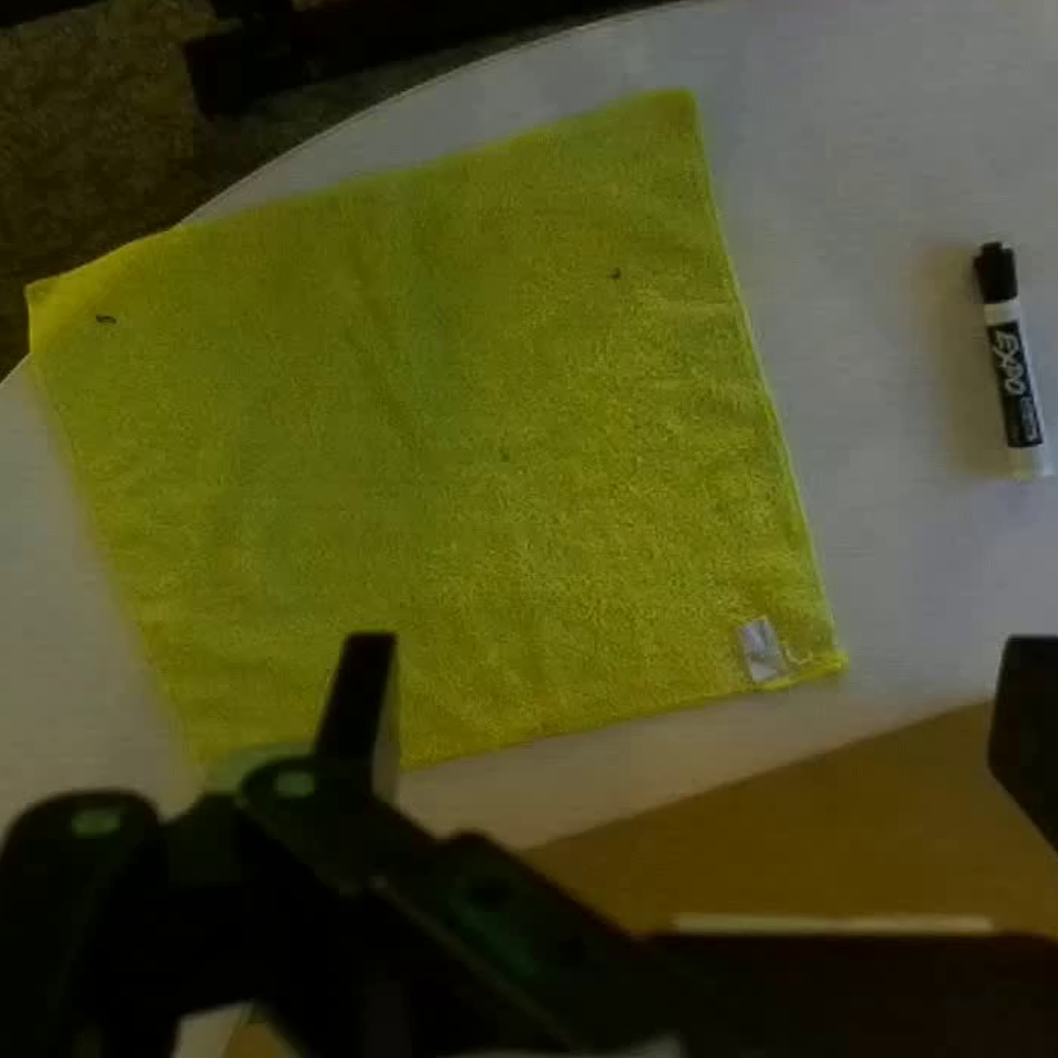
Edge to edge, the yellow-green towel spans 14.5 inches.
